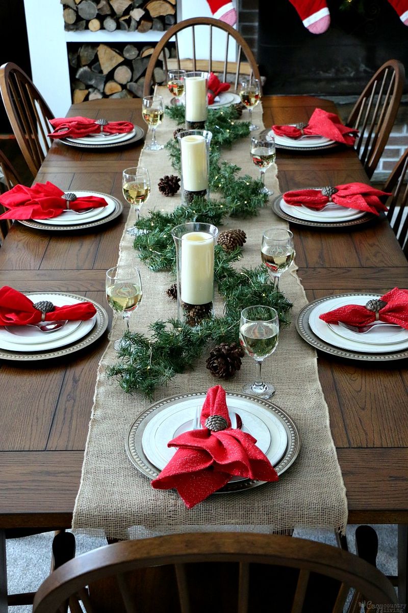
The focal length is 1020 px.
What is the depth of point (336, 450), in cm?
205.6
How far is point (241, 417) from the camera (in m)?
2.094
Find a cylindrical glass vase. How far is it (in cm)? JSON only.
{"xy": [195, 270], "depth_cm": 234.0}
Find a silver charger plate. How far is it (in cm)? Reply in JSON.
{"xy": [200, 398], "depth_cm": 215.5}
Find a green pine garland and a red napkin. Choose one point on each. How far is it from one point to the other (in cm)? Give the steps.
Green pine garland: pixel (230, 282), depth ≈ 256.1 cm
Red napkin: pixel (212, 456), depth ≈ 192.7 cm
Offset in the image plane ≈ 34.5 cm
Depth offset = 256.1 − 192.7 = 63.4 cm
Straight-line distance = √(offset in the image plane² + depth offset²) = √(34.5² + 63.4²) = 72.2 cm
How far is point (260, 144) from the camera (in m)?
3.105
